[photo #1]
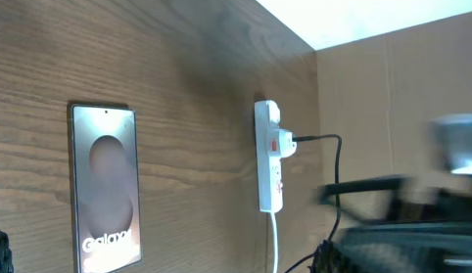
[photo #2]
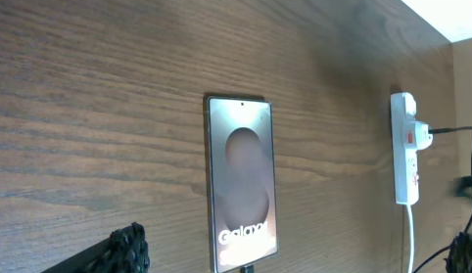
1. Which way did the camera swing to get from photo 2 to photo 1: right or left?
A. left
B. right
B
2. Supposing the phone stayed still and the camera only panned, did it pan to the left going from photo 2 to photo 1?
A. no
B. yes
A
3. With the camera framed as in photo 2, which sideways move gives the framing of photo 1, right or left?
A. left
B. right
B
